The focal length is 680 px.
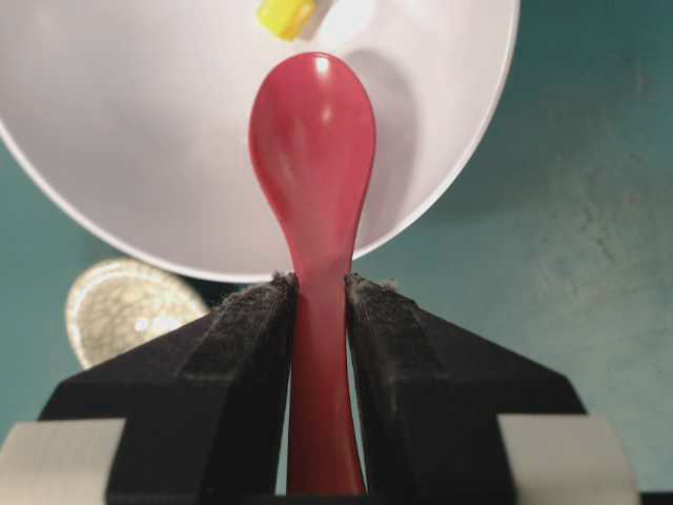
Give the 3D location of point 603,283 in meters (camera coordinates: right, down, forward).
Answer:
(0.109, 0.008, 0.275)

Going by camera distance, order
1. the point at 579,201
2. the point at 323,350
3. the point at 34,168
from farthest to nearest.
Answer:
the point at 579,201 → the point at 34,168 → the point at 323,350

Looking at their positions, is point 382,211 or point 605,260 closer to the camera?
point 382,211

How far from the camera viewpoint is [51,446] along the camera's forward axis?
7.4 centimetres

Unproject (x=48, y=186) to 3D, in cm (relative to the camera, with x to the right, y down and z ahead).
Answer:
(-8.6, -2.3, 20.8)

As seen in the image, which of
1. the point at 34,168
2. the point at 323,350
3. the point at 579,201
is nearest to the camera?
the point at 323,350

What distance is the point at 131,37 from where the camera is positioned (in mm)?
227

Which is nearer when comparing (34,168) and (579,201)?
(34,168)

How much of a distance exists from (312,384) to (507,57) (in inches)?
3.73

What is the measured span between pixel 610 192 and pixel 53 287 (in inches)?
9.38

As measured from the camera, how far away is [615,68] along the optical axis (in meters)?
0.240

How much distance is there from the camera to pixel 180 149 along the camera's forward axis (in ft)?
0.780

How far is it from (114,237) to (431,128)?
104 millimetres

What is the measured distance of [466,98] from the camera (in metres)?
0.189

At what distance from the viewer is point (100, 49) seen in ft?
0.724

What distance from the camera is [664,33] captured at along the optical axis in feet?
0.764

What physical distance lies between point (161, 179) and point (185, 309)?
0.061 meters

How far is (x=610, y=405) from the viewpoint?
0.300m

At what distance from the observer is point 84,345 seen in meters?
0.281

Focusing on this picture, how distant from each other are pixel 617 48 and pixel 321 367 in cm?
16.4

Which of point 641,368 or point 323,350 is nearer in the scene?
point 323,350

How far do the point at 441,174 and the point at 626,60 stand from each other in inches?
3.83

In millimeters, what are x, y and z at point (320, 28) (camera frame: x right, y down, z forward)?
(-4, -80, 234)
